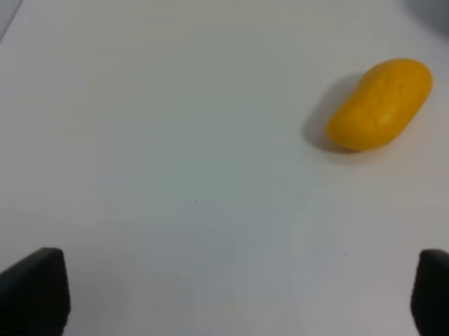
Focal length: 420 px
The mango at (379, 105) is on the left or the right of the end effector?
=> right
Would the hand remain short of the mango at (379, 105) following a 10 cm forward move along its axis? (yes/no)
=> yes
